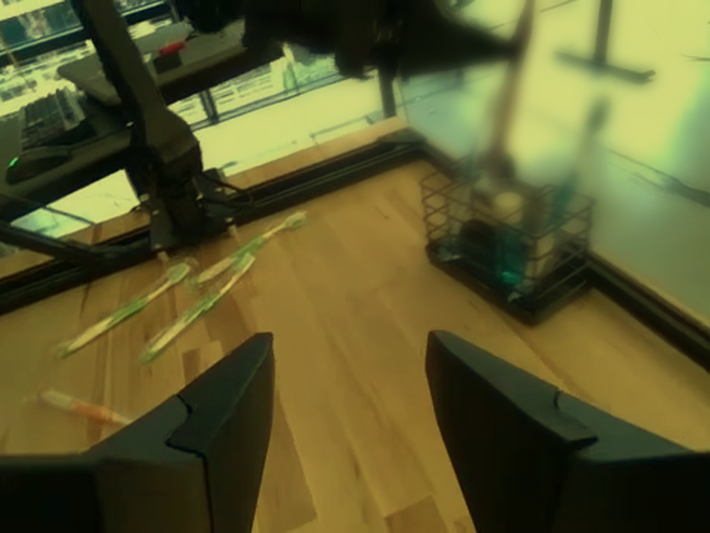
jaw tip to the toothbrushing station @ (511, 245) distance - 0.376 meters
